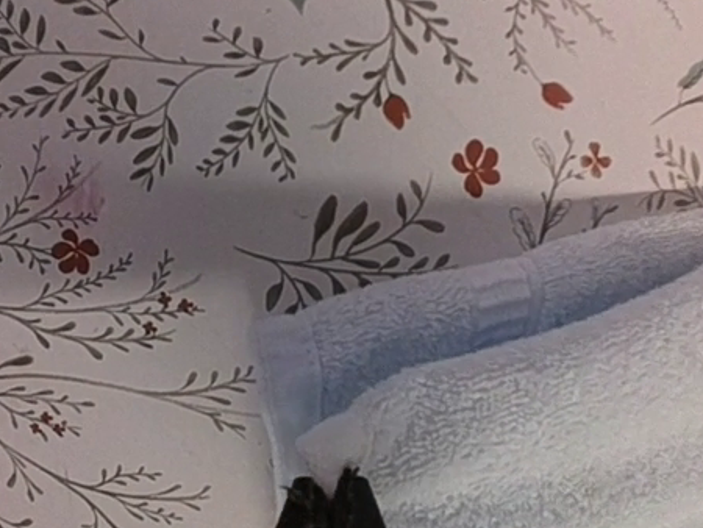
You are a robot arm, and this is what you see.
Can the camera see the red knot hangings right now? no
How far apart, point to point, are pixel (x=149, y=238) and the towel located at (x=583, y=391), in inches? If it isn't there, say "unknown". 5.2 inches
